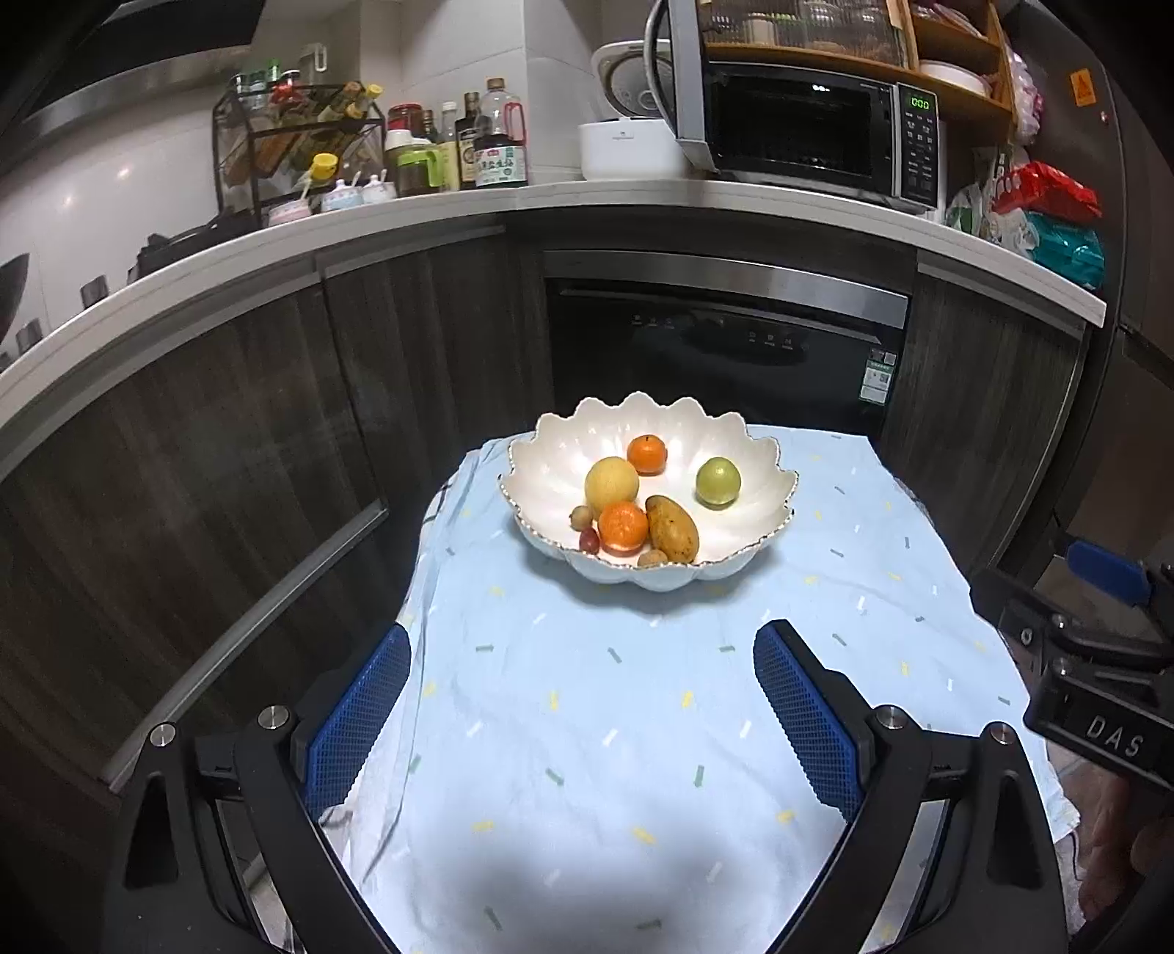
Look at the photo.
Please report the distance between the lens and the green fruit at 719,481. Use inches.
17.2 inches

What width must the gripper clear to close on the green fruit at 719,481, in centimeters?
4.7 centimeters

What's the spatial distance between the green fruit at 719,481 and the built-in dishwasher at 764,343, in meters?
0.307 meters

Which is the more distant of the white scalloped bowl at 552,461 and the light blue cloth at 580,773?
the white scalloped bowl

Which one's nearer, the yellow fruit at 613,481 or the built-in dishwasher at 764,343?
the yellow fruit

